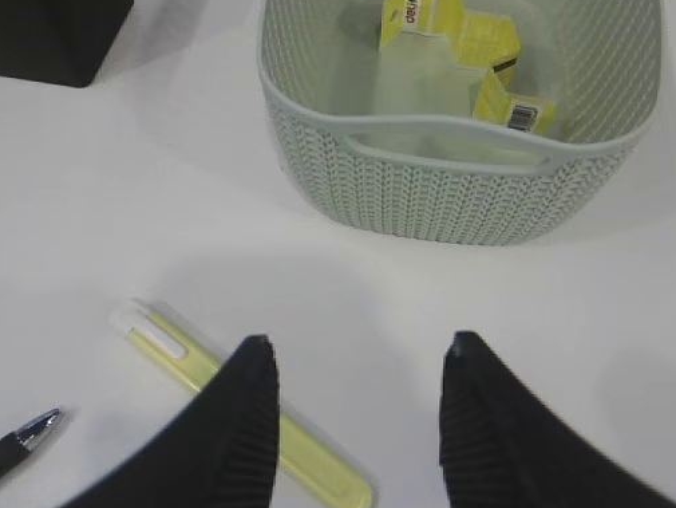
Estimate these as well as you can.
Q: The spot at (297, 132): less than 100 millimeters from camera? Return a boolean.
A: False
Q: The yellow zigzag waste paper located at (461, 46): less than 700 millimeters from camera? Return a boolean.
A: True
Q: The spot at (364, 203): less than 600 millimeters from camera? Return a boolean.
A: True
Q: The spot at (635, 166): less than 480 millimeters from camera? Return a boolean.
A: True
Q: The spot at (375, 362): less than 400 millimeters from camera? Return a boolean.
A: True
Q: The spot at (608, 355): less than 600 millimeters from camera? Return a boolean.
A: True
